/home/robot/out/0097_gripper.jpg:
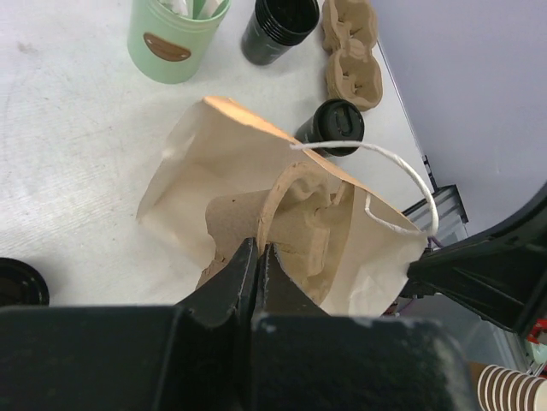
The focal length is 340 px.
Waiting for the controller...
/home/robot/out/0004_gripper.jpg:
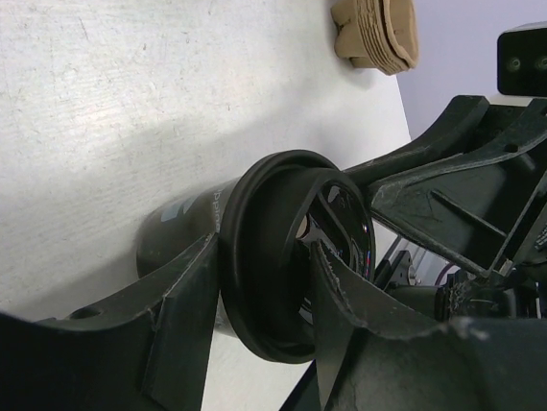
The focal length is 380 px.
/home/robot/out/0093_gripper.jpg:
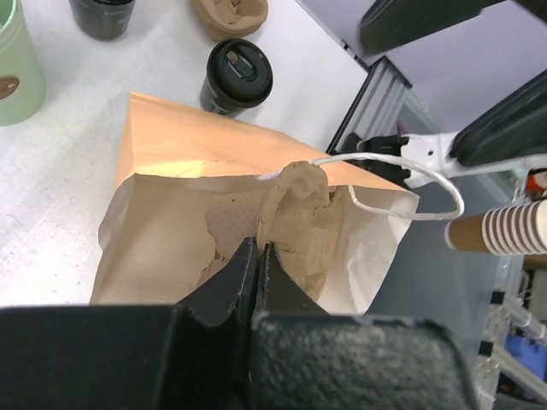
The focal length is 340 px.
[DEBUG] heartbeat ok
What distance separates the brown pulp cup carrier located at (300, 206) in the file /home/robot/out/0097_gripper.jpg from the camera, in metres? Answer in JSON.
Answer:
{"result_m": 0.182}
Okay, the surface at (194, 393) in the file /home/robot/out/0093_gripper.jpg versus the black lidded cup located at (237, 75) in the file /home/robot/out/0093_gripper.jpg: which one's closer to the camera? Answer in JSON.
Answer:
{"result": "surface at (194, 393) in the file /home/robot/out/0093_gripper.jpg"}
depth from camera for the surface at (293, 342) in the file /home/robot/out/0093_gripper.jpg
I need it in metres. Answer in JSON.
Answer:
{"result_m": 0.032}
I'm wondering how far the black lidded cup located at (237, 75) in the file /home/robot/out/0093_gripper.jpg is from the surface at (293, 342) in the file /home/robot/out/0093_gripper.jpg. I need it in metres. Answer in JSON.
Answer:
{"result_m": 0.420}
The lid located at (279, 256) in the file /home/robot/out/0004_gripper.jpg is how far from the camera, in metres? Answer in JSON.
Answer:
{"result_m": 0.130}
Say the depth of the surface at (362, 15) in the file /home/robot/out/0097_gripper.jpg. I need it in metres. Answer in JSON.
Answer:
{"result_m": 0.618}
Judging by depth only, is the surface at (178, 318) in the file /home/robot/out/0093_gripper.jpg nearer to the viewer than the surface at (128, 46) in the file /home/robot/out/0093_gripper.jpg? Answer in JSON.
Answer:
{"result": true}
